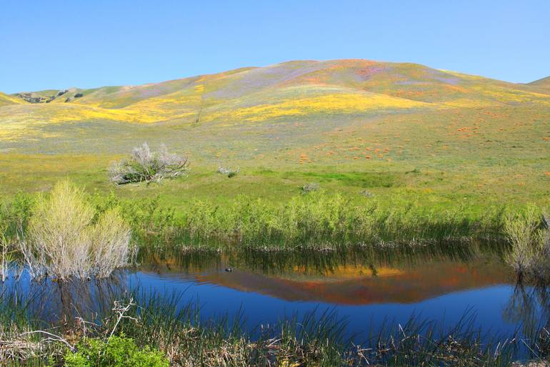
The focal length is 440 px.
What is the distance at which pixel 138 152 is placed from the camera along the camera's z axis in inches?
1252

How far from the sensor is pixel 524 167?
30656 mm

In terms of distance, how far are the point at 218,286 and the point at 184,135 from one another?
1885 inches

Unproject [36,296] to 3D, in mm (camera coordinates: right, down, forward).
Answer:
(-6275, 2973, 11594)

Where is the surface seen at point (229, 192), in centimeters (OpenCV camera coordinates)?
(-276, 52, 2683)

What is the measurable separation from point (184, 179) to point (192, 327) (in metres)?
22.3

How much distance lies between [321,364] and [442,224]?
465 inches

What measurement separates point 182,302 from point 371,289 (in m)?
5.62

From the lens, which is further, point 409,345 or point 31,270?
point 31,270

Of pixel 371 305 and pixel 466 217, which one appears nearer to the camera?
pixel 371 305

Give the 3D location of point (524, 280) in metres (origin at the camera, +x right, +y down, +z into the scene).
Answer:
(7.62, 2.97, 13.44)

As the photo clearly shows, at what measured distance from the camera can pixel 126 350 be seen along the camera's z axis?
6.73 m

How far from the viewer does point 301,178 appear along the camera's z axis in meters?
30.1

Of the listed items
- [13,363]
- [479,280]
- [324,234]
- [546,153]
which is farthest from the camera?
[546,153]

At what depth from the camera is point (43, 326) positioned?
30.8 feet

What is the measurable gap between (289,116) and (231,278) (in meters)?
54.4

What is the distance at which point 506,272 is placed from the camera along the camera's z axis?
14.4m

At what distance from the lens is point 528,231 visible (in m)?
12.9

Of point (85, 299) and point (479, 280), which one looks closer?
point (85, 299)

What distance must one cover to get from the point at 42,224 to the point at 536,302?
14054mm

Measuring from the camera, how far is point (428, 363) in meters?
8.12

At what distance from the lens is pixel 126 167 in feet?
102

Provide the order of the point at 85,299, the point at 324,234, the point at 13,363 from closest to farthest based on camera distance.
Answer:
the point at 13,363 < the point at 85,299 < the point at 324,234
